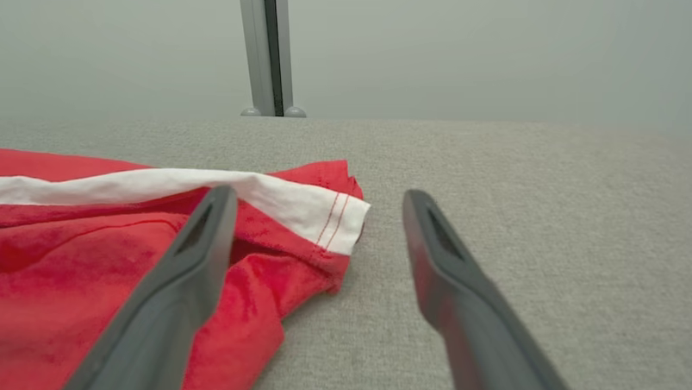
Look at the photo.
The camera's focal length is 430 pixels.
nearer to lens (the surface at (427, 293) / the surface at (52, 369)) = the surface at (427, 293)
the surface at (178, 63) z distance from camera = 67 cm
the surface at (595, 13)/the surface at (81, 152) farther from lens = the surface at (595, 13)
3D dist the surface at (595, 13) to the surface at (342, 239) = 62 cm
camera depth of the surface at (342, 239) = 20 cm
